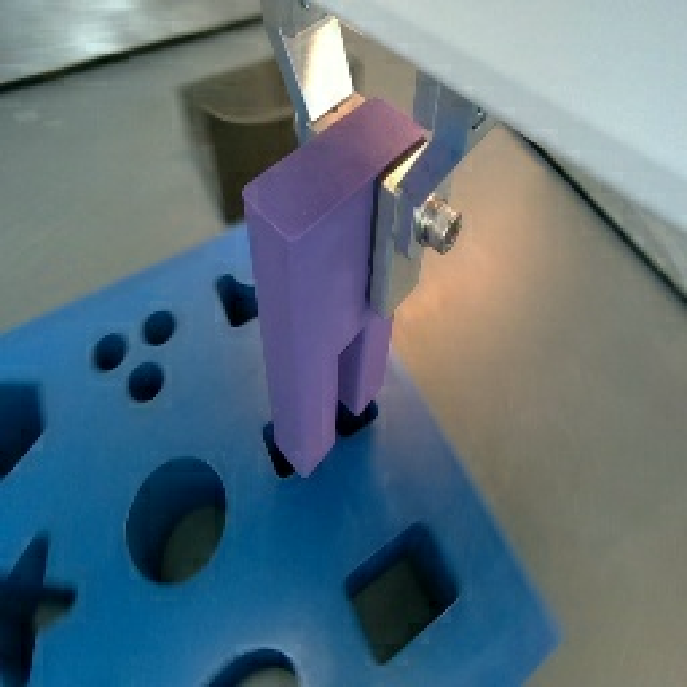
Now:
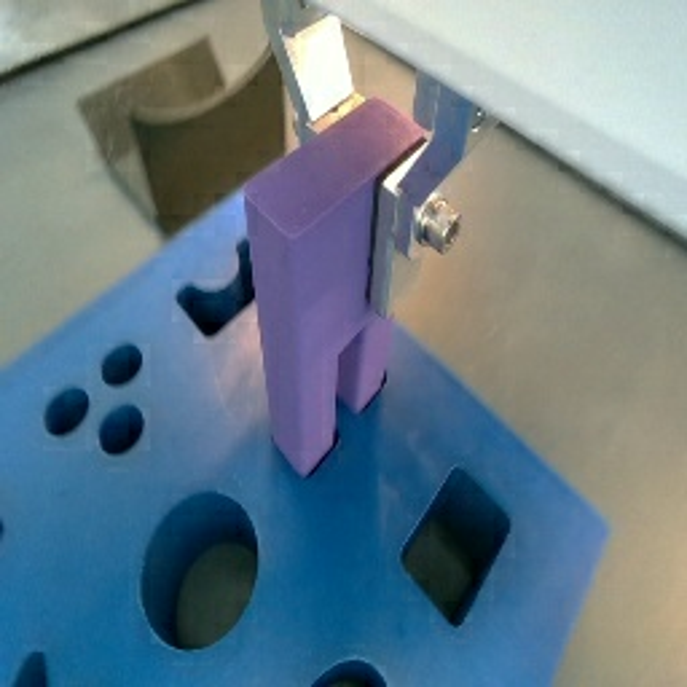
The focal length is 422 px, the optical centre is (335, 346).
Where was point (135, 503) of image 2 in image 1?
[141, 446]
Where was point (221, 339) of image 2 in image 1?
[242, 331]
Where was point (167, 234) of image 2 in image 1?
[229, 221]
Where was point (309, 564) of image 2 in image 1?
[265, 554]
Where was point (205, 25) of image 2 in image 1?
hidden
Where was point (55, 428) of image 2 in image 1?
[97, 363]
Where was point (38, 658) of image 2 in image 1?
[45, 537]
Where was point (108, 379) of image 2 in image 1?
[147, 337]
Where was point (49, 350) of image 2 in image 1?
[108, 297]
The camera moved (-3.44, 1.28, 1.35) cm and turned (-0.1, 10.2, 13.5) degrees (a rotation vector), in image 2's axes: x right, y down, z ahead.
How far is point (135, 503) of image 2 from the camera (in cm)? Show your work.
In image 1: (141, 446)
Lens distortion: small, but non-square pixels can throw off triangulation
Estimated depth: about 16.5 cm
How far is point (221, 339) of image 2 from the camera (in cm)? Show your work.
In image 1: (242, 331)
Lens distortion: small
Corrected for the turn = (242, 331) rotated by (0.1, -10.2, -13.5) degrees = (159, 362)
Parallax in x = 159 - 221 = -62 px
Pixels from centre = 159 - 335 = -176 px
Depth = (focal length * move right - pixels from centre * move ahead) / parallax = (422 * (-3.44) - (-176) * 1.35) / (-62) = (-1451.68 - (-237.6)) / (-62) = -1214.08 / (-62) = 19.6 cm
